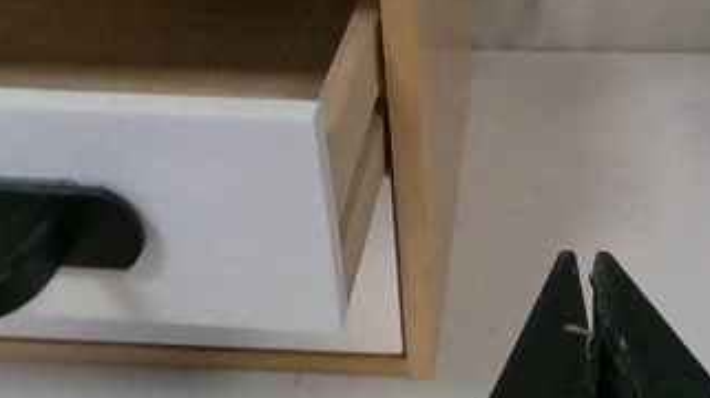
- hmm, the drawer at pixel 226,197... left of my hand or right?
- Left.
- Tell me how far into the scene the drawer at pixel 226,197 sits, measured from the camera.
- 23.6 centimetres.
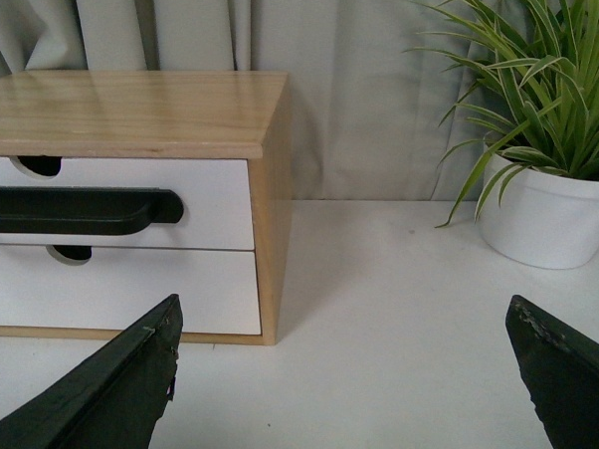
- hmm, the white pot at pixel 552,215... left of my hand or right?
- Right.
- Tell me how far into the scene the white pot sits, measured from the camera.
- 45.2 centimetres.
